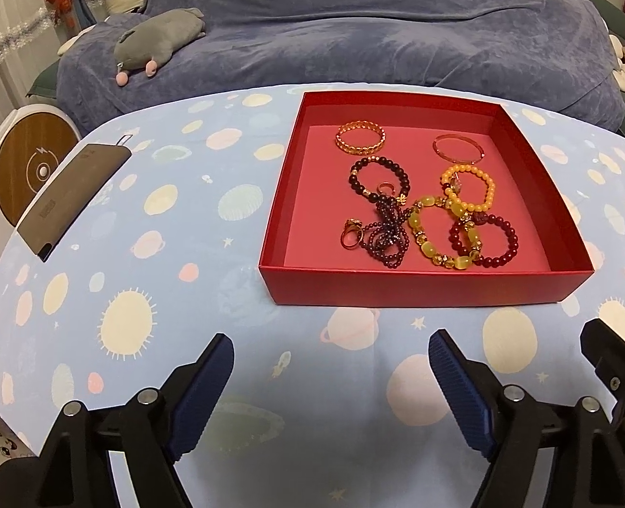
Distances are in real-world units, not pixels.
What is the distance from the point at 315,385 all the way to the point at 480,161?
28.5 cm

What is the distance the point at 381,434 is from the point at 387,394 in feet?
0.090

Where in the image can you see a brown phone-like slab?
[72,190]

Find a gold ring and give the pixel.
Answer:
[352, 235]

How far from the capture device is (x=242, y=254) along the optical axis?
0.807 ft

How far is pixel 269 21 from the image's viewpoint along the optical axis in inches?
36.56

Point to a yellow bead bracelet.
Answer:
(441, 239)

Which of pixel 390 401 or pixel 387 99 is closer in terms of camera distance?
pixel 390 401

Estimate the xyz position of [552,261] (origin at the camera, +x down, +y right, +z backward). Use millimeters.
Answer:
(7, 210, -198)

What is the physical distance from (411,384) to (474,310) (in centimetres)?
7.5

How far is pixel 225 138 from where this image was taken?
0.354 meters

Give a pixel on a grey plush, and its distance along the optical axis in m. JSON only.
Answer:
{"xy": [157, 43], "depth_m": 0.730}

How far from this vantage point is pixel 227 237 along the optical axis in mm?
259

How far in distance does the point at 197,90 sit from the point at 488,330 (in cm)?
96.9

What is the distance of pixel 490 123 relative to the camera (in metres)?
0.297

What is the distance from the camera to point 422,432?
0.153 meters

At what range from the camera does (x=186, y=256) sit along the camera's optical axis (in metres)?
0.252

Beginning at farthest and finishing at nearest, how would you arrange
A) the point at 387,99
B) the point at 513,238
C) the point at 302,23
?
the point at 302,23 > the point at 387,99 > the point at 513,238

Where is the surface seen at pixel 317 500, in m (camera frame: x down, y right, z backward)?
(0.152, 0.001, -0.137)

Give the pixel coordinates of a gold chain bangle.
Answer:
[360, 137]

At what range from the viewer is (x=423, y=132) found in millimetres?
319

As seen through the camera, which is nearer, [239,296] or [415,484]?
[415,484]

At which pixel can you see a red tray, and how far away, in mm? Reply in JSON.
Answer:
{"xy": [425, 286], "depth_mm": 173}
